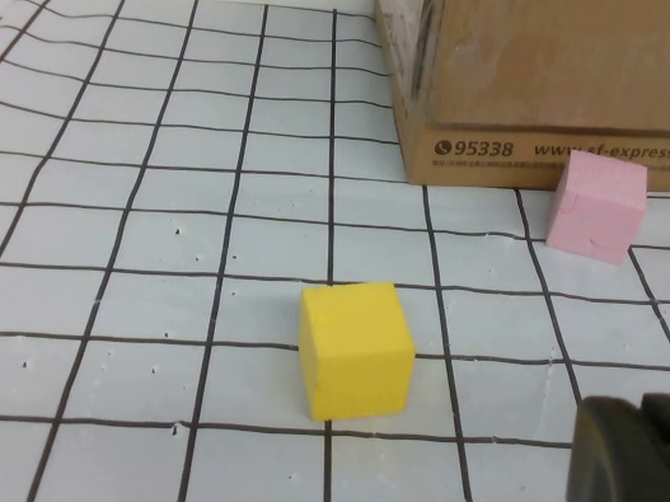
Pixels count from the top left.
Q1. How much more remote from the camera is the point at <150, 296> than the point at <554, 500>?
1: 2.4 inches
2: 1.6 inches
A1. 1

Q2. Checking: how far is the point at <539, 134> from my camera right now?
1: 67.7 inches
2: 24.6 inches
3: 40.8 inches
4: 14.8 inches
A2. 4

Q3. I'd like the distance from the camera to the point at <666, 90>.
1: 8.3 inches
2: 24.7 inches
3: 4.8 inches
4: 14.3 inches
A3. 4

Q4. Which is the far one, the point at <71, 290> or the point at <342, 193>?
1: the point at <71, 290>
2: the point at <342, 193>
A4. 2

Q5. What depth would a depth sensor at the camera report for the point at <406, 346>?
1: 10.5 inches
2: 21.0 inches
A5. 1

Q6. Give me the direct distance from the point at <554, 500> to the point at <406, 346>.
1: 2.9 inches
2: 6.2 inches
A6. 1

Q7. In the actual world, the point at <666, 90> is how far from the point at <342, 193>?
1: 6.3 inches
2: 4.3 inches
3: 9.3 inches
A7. 1

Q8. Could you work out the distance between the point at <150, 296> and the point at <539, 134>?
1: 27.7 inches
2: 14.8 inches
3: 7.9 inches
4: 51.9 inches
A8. 3

